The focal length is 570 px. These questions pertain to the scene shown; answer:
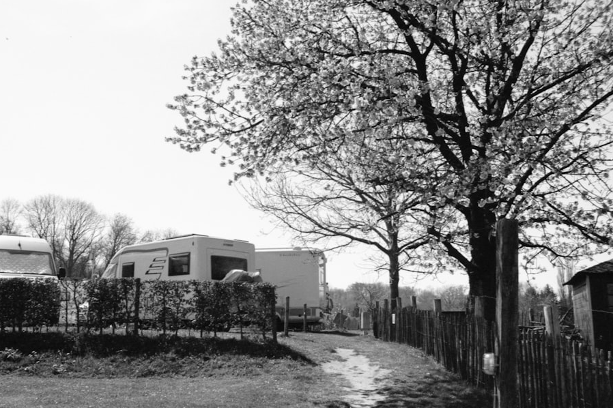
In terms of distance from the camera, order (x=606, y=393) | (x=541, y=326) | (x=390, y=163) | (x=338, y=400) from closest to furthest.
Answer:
(x=606, y=393) < (x=338, y=400) < (x=390, y=163) < (x=541, y=326)

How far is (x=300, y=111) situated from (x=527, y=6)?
15.1 feet

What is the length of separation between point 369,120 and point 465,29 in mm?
3678

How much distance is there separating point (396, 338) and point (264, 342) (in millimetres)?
9583

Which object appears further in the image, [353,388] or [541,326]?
[541,326]

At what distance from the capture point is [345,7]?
11462mm

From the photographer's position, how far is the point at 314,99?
424 inches

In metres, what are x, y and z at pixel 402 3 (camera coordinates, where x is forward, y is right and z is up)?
(9.48, 1.59, 3.33)

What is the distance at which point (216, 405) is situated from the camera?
8712 mm

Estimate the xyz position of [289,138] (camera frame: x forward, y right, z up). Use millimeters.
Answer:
(11042, -343, 1271)

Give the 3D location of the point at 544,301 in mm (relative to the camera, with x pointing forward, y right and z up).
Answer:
(49514, 20567, -8484)

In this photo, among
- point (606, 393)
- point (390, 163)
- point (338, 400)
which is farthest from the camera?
point (390, 163)

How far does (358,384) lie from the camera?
38.0 feet

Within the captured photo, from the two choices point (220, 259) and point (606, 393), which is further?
point (220, 259)

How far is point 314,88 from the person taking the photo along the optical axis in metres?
10.7

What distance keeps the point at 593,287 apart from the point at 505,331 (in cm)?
1482

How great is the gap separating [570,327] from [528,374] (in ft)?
47.2

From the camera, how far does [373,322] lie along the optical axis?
2847 centimetres

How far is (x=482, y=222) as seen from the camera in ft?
40.7

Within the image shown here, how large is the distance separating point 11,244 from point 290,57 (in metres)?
12.1

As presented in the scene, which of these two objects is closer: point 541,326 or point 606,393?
point 606,393

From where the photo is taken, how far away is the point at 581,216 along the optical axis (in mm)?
11704

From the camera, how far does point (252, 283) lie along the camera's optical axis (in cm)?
1572
